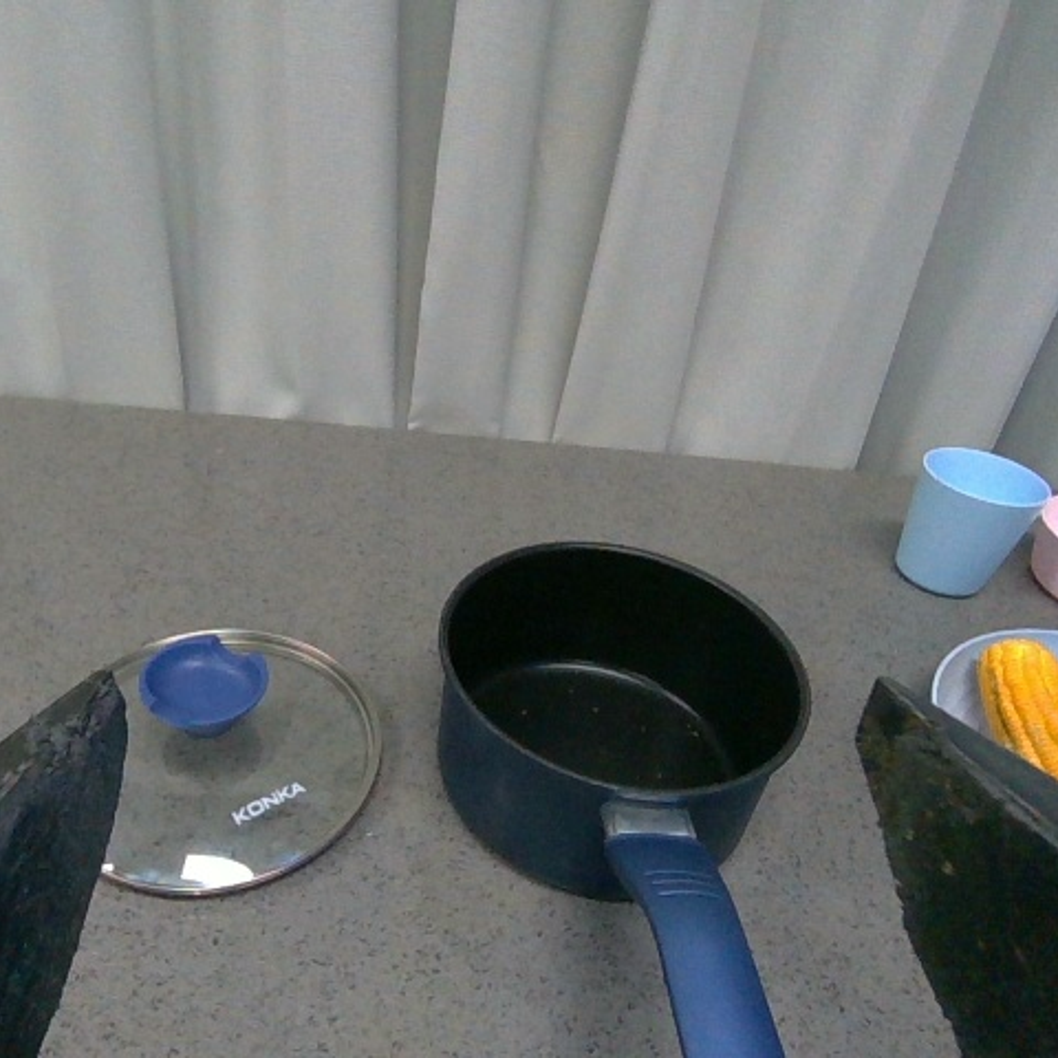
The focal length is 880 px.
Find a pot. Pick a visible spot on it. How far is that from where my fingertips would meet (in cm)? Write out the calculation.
Where the fingertips would meet: pixel (494, 702), depth ≈ 10.2 cm
Pot: pixel (622, 706), depth ≈ 48.0 cm
Forward = object depth - fingertip depth = 48.0 - 10.2 = 37.8 cm
Right of the fingertips ≈ 10.9 cm
Down from the fingertips ≈ 7.1 cm
Distance = √(forward² + right² + down²) = √(37.8² + 10.9² + 7.1²) = 40.0 cm
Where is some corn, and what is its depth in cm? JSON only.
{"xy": [1045, 717], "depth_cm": 44.4}
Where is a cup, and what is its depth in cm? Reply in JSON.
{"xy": [975, 501], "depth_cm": 55.8}
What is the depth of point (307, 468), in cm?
69.5
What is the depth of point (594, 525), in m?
0.651
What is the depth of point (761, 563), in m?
0.626
